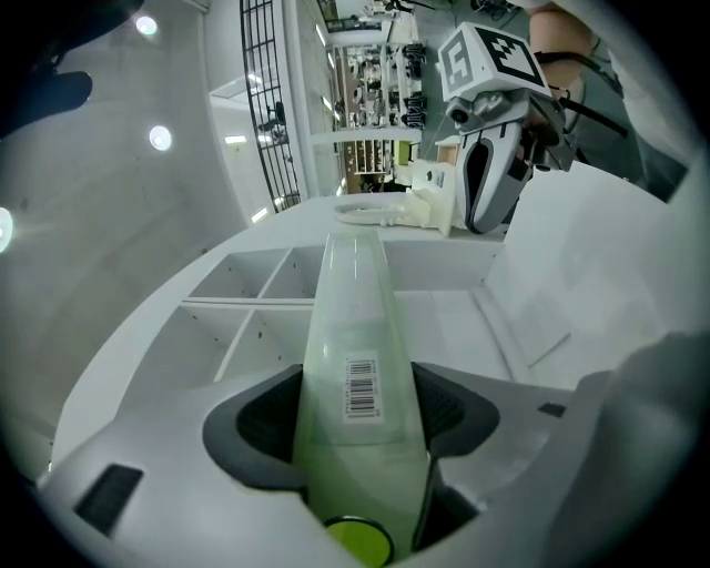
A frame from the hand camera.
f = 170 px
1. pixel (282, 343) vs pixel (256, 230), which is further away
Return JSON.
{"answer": "pixel (256, 230)"}
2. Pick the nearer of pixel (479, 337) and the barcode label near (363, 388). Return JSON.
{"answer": "barcode label near (363, 388)"}
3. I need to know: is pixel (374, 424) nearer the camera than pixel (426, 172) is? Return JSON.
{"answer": true}
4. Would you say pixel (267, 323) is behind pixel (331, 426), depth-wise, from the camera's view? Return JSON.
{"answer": true}
